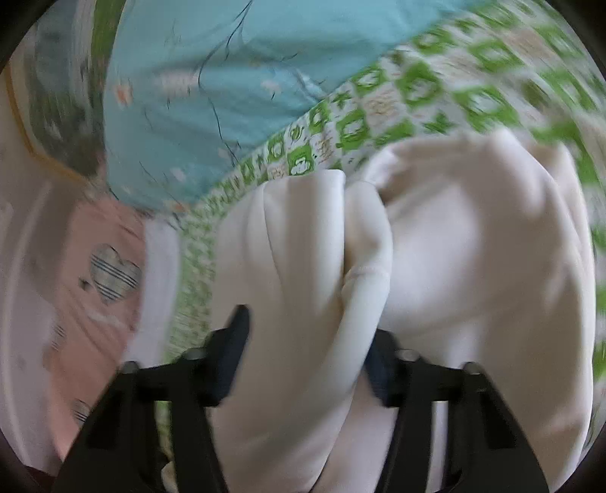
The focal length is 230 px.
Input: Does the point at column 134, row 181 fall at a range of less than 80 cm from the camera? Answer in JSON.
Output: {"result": true}
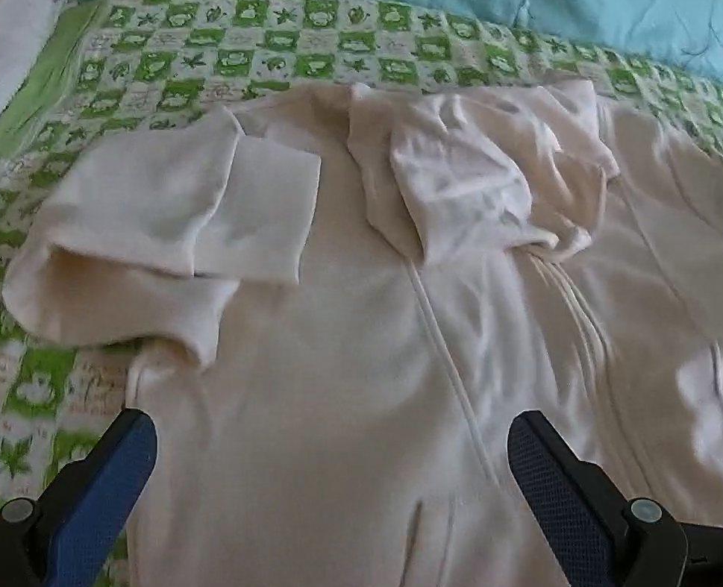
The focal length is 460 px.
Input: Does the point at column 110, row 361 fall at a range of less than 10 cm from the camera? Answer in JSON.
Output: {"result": false}
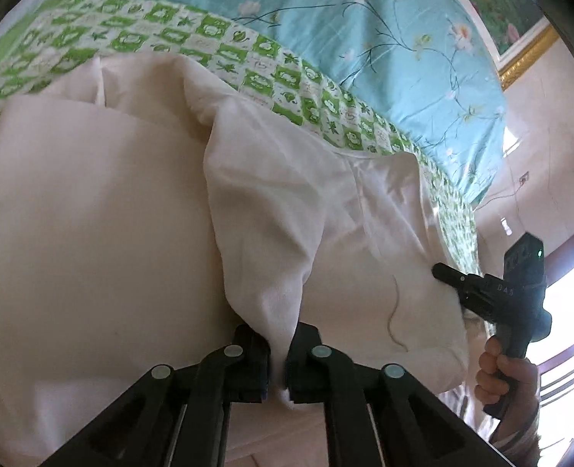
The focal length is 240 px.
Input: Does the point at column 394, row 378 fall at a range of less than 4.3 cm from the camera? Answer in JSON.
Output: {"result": false}
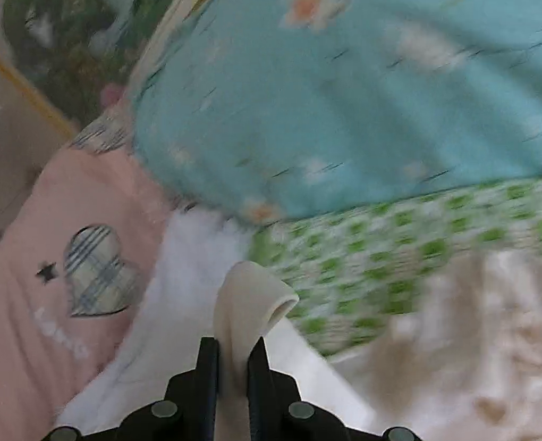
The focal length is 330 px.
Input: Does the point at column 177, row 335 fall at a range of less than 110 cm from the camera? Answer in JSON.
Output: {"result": true}
